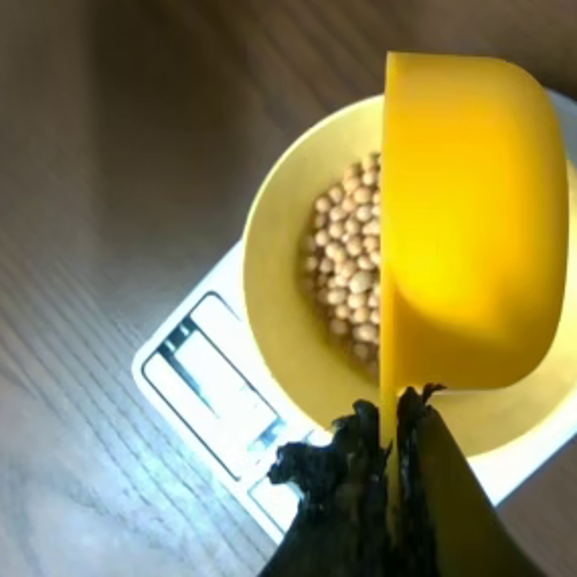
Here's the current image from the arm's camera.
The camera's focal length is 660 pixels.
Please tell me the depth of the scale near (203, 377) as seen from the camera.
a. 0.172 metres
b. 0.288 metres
b
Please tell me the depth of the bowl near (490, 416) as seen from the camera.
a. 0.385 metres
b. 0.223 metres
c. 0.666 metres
b
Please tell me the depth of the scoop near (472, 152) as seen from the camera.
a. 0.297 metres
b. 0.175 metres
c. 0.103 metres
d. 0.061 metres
c
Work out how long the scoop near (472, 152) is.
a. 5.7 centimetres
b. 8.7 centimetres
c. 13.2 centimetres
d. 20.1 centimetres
a
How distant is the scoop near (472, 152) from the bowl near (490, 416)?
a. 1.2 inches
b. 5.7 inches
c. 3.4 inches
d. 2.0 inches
b
